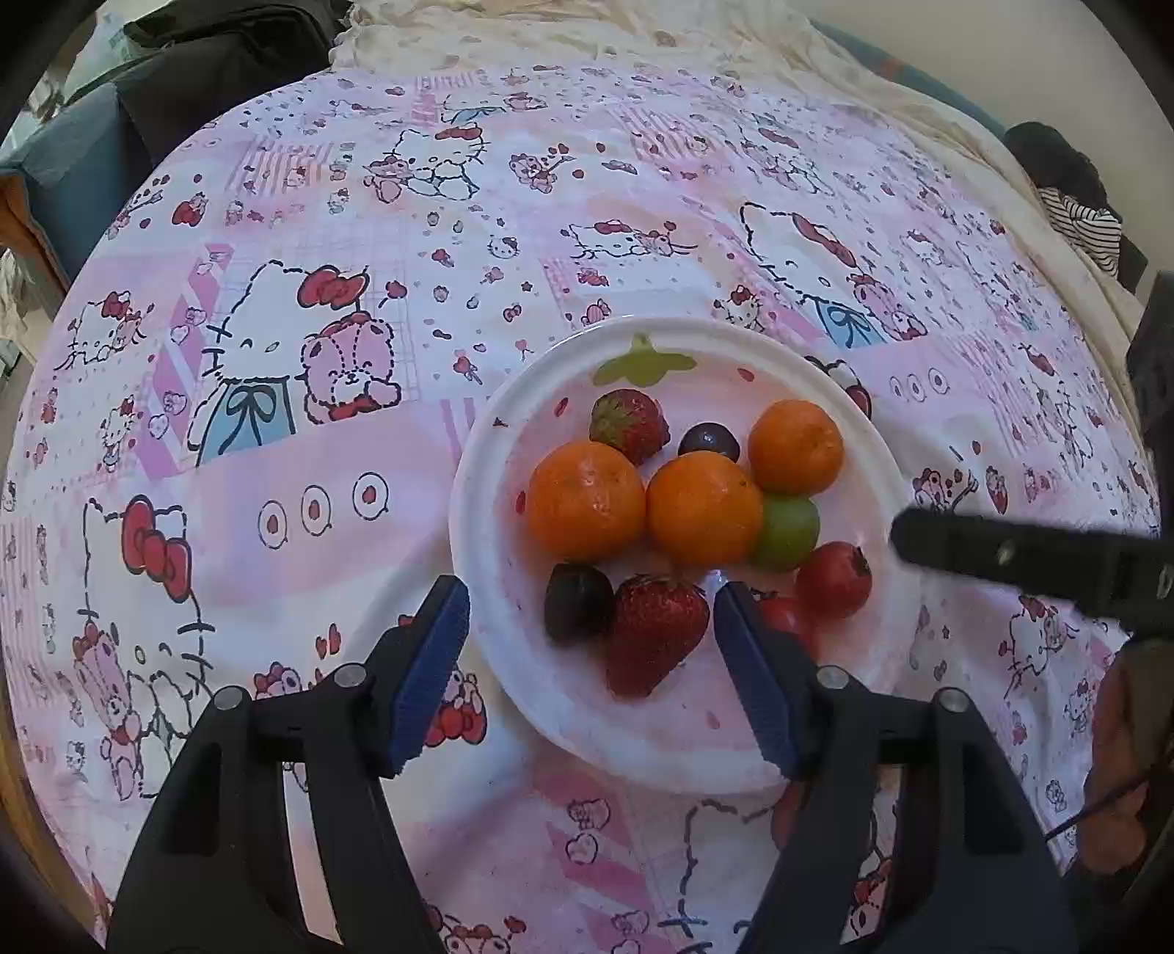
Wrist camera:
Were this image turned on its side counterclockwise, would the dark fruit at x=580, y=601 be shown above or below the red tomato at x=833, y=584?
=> below
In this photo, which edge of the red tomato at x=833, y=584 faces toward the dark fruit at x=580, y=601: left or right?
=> left
